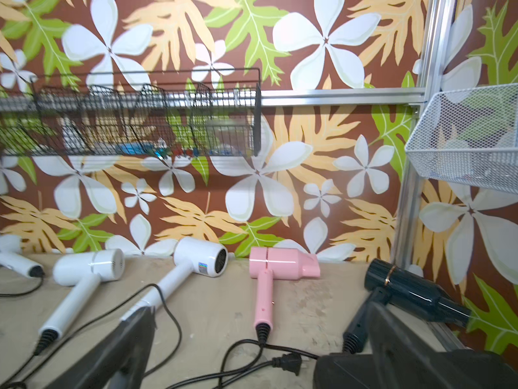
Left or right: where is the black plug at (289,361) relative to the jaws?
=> Right
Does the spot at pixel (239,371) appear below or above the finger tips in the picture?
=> Below
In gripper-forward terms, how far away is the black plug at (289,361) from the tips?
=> About 11.5 cm
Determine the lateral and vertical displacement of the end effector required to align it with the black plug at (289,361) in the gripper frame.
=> Right: 4.2 cm, down: 24.7 cm
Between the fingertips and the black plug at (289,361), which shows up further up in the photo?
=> The fingertips
